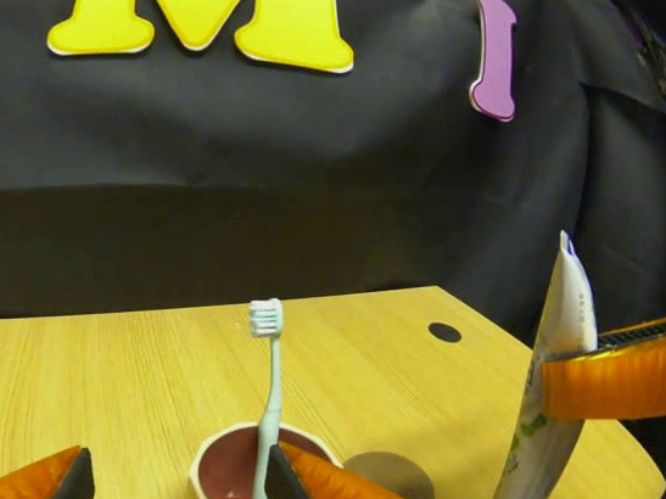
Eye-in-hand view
### Where along the depth axis is pixel 269,194, counting from the camera, in millimeters? Just the number.
449

### what depth is pixel 162,397 at
Report lengths in millimeters. Just the number.
297

### How far off is pixel 95,469 from whoever took this picture, in millimeters? Just the number.
198

### camera to pixel 365,300 distance pls
Report lengths in millimeters. Just the number.
592

